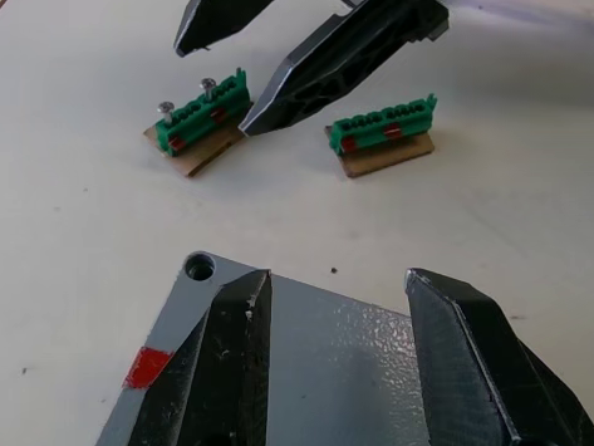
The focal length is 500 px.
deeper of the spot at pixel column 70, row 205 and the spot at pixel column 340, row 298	the spot at pixel column 70, row 205
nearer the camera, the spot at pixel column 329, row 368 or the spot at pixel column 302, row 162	the spot at pixel column 329, row 368
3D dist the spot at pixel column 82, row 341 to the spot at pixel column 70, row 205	6.0 centimetres
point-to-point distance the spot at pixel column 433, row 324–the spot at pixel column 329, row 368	3.7 centimetres
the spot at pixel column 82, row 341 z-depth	16.9 centimetres
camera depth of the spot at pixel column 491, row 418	6.1 centimetres
